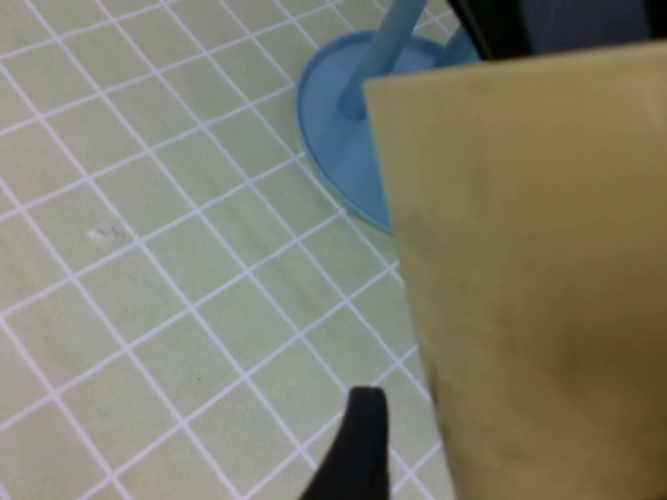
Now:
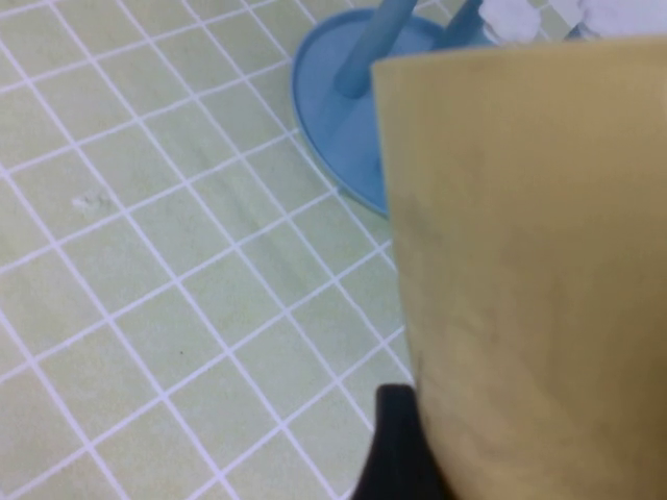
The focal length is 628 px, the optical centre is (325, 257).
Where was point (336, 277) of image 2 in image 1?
[347, 298]
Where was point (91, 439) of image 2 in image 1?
[113, 469]
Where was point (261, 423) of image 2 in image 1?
[279, 447]
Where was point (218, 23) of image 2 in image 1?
[222, 52]
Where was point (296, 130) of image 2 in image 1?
[302, 154]
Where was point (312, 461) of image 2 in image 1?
hidden
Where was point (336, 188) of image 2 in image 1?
[344, 209]
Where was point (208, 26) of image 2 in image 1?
[213, 55]
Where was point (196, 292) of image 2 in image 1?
[211, 318]
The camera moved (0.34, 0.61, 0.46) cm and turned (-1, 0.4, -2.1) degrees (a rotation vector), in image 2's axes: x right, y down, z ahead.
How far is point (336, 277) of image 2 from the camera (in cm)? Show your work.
In image 1: (347, 298)
Lens distortion: small
Without the rotation = (347, 298) rotated by (1, -0.4, 2.1) degrees = (341, 288)
Parallax in y = 288 - 277 = 11 px
Pixels from centre = 288 - 257 = 31 px
Depth = (focal length * move down - pixels from centre * move ahead) / parallax = (628 * 0.61 - 31 * 0.46) / 11 = (383.08 - 14.26) / 11 = 368.82 / 11 = 33.5 cm
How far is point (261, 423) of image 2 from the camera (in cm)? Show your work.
In image 1: (279, 447)
Lens distortion: small
Without the rotation = (279, 447) rotated by (1, -0.4, 2.1) degrees = (268, 433)
Parallax in y = 433 - 423 = 10 px
Pixels from centre = 433 - 257 = 176 px
Depth = (focal length * move down - pixels from centre * move ahead) / parallax = (628 * 0.61 - 176 * 0.46) / 10 = (383.08 - 80.96) / 10 = 302.12 / 10 = 30.2 cm
